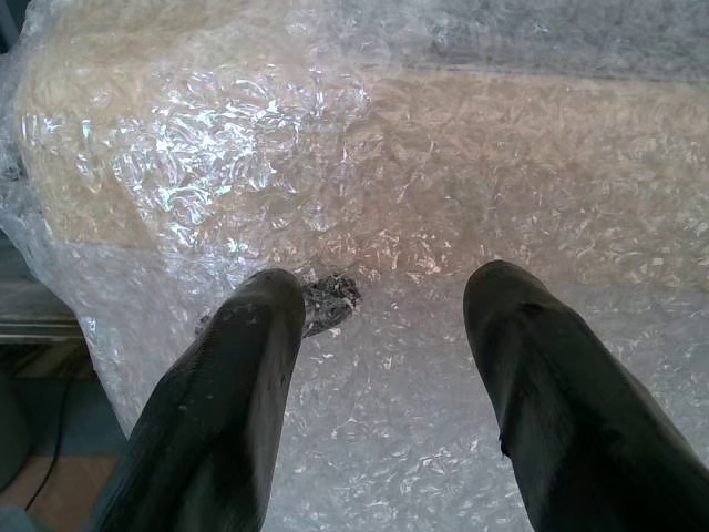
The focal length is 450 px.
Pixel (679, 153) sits 12 centimeters from the camera.
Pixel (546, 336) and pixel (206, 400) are 5 centimeters apart.
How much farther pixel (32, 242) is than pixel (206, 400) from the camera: 8 centimeters.
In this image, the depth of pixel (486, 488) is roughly 17 centimeters.
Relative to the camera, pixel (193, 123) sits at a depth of 12 centimeters.
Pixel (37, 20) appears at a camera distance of 13 centimeters.
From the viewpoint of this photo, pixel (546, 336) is 7 centimeters away.
